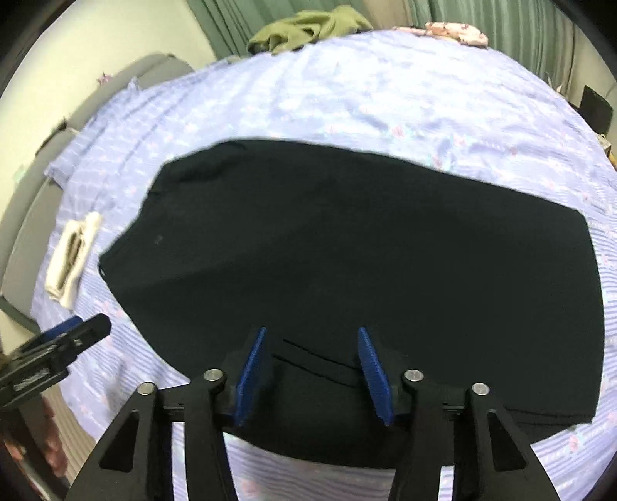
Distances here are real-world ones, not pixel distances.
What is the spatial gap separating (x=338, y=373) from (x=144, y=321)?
0.660 feet

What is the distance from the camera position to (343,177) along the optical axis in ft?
0.718

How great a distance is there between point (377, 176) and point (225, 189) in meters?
0.171

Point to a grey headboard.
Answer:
[34,215]

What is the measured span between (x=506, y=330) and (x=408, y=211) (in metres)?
0.128

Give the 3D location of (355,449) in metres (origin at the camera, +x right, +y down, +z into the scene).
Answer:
(0.027, 0.115, 0.115)

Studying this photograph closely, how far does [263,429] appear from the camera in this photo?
0.426 ft

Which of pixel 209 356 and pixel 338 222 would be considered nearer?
pixel 209 356

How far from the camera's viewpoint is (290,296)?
17.7 centimetres

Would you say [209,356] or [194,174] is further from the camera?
[194,174]

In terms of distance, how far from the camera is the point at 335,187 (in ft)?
0.710

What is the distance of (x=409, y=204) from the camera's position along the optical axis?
0.191 m

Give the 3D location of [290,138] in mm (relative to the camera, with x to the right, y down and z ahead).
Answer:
(-30, -175, 294)

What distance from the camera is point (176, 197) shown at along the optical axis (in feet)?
0.939

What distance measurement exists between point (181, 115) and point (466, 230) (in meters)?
0.762

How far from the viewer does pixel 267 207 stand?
0.228 m

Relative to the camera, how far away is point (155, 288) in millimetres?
218
